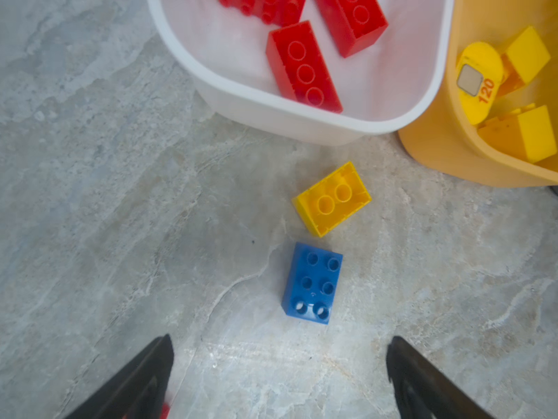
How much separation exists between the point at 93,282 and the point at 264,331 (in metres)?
0.122

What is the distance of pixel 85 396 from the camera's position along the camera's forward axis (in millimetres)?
152

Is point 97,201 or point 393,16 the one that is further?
point 393,16

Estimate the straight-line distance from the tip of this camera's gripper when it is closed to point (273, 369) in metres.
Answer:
0.102

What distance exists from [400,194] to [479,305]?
0.122 metres

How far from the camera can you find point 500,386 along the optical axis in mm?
212

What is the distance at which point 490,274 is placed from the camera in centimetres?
21.7

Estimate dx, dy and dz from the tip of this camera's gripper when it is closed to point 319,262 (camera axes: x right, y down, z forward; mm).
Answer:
(29, -18, 73)

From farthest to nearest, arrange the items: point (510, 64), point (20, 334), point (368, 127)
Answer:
point (510, 64) → point (20, 334) → point (368, 127)

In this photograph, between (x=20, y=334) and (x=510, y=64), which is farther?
(x=510, y=64)

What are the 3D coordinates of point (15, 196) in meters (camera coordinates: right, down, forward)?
(-0.170, -0.008, 0.151)

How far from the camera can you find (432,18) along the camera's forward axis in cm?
14.8

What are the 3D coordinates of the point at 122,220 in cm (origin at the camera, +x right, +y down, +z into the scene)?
(-10.8, 0.7, 16.2)

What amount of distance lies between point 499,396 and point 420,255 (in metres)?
0.146

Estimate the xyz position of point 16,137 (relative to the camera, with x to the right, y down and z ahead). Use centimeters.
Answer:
(-17.1, -4.4, 15.3)

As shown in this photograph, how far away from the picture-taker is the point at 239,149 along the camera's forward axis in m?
0.179

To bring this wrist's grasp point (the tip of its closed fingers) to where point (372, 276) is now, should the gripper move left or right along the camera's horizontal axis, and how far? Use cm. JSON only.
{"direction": "right", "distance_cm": 7.8}

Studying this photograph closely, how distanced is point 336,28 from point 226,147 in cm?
12.1

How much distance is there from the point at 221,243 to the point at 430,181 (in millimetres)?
186

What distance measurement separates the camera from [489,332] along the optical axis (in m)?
0.213

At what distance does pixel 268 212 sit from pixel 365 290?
0.100 meters

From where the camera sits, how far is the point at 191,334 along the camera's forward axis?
0.166m

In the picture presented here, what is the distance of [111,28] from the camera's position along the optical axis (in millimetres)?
167

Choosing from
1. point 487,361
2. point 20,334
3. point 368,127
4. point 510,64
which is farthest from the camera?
point 487,361

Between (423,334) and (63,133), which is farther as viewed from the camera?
(423,334)

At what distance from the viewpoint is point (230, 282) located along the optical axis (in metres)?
0.173

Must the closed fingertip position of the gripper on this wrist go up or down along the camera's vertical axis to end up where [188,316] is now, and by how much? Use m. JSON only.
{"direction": "down", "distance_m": 0.019}
